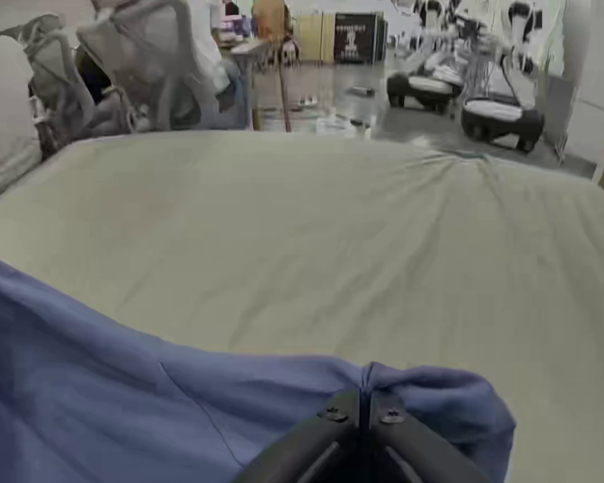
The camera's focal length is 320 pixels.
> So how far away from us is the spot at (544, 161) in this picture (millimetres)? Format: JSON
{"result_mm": 1965}
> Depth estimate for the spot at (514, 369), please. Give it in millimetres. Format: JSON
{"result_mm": 256}
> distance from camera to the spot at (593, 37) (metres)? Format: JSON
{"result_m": 1.353}
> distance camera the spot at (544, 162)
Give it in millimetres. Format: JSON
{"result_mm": 1965}
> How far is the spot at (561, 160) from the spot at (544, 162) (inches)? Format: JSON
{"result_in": 9.4}
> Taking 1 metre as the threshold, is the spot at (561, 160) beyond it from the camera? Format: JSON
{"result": true}
